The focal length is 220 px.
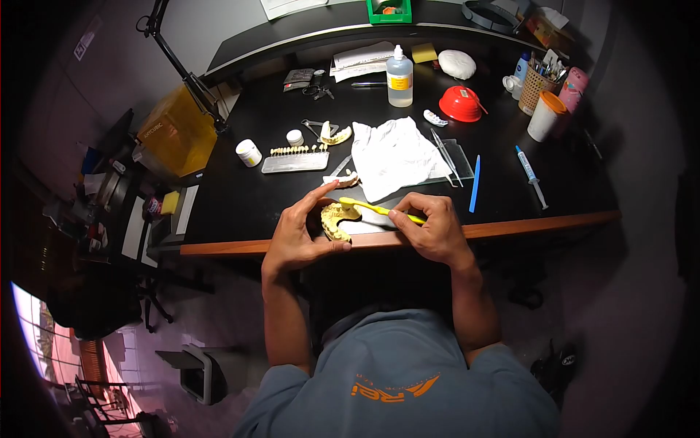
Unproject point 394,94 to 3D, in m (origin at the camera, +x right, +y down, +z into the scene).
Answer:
(0.105, -0.313, 0.456)

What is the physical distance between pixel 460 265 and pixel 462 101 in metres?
0.386

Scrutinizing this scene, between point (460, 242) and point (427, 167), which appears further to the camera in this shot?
point (427, 167)

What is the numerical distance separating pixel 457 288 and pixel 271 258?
29.8 cm

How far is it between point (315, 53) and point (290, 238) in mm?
703

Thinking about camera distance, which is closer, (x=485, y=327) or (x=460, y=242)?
(x=460, y=242)

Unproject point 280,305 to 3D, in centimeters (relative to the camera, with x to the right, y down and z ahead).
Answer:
(-11.5, 13.0, 33.8)

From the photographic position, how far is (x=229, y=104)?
70.1cm

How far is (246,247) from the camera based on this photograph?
1.266 feet

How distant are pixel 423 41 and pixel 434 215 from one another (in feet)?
2.262

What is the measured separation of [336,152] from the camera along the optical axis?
1.445 ft

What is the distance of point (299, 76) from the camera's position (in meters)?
0.560

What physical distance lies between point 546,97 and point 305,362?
771mm

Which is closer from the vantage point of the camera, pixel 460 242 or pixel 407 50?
pixel 460 242

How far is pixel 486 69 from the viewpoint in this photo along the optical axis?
495 millimetres

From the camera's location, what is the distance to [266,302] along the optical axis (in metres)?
0.335

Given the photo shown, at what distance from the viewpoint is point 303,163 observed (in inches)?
17.14

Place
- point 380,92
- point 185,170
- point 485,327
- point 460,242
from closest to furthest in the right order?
point 460,242 → point 485,327 → point 380,92 → point 185,170

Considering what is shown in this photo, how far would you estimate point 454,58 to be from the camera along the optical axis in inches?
18.85

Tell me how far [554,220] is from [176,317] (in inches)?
77.86

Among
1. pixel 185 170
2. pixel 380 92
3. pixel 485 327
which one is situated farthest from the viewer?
pixel 185 170

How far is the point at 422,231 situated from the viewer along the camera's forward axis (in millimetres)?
294

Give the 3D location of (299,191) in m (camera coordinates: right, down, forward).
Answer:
(-0.099, -0.067, 0.421)
